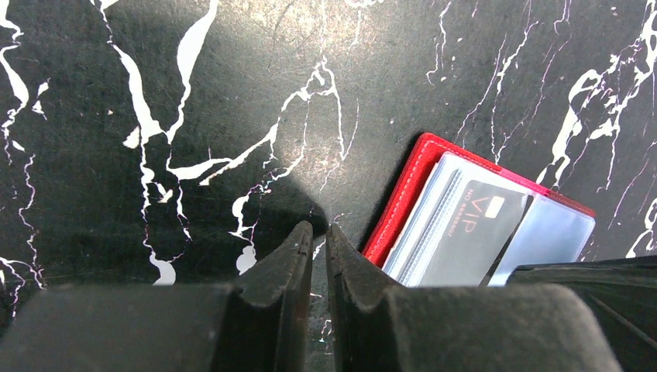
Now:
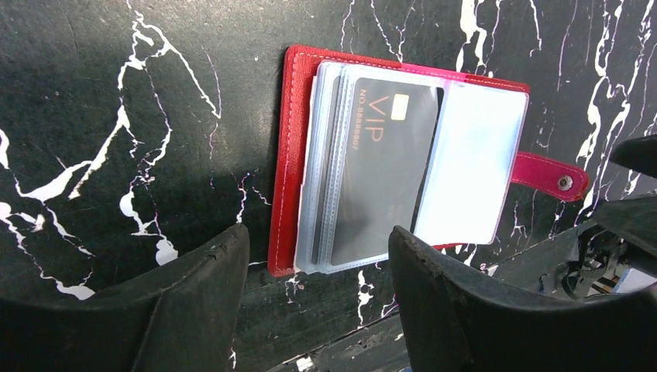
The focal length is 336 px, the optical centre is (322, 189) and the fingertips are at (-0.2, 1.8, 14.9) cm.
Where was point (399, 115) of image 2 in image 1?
[492, 214]
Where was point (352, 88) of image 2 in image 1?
[463, 187]
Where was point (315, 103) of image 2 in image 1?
[429, 185]
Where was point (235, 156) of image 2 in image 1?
[339, 196]
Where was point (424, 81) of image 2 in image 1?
[518, 189]
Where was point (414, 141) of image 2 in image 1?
[495, 239]
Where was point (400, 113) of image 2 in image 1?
[493, 212]
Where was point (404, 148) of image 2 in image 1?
[485, 241]
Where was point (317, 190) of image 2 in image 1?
[404, 258]
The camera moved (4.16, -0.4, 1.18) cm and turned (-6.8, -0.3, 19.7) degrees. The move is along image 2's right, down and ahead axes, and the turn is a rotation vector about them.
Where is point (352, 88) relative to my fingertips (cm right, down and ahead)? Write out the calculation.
Match in image 1: (463, 187)
Lens distortion: small
Corrected for the turn = (463, 187) rotated by (6.8, 0.3, -19.7) degrees = (451, 99)
Parallax in x = 451 − 352 = 99 px
Pixels from centre = 451 − 322 = 129 px
Depth = (focal length × move right − pixels from centre × move ahead) / parallax = (336 × 4.16 − 129 × 1.18) / 99 = (1397.76 − 152.22) / 99 = 1245.54 / 99 = 12.6 cm
Right of the camera = (x − centre x) × depth / focal length = (352 − 322) × 12.6 / 336 = 1.1 cm
Down from the camera = (y − centre y) × depth / focal length = (88 − 189) × 12.6 / 336 = -3.8 cm
Offset = (right, down, depth) − fingertips = (1.1, -3.8, 12.6) − (-0.2, 1.8, 14.9) = (1.3, -5.6, -2.3) cm
Between the fingers? no
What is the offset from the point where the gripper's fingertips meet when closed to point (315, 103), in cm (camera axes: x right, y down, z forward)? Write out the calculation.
Match in image 1: (429, 185)
Lens distortion: small
Corrected for the turn = (429, 185) rotated by (6.8, 0.3, -19.7) degrees = (418, 109)
Parallax in x = 418 − 315 = 103 px
Pixels from centre = 418 − 322 = 96 px
Depth = (focal length × move right − pixels from centre × move ahead) / parallax = (336 × 4.16 − 96 × 1.18) / 103 = (1397.76 − 113.28) / 103 = 1284.48 / 103 = 12.5 cm
Right of the camera = (x − centre x) × depth / focal length = (315 − 322) × 12.5 / 336 = -0.3 cm
Down from the camera = (y − centre y) × depth / focal length = (103 − 189) × 12.5 / 336 = -3.2 cm
Offset = (right, down, depth) − fingertips = (-0.3, -3.2, 12.5) − (-0.2, 1.8, 14.9) = (-0.1, -5.0, -2.4) cm
Between the fingers? no
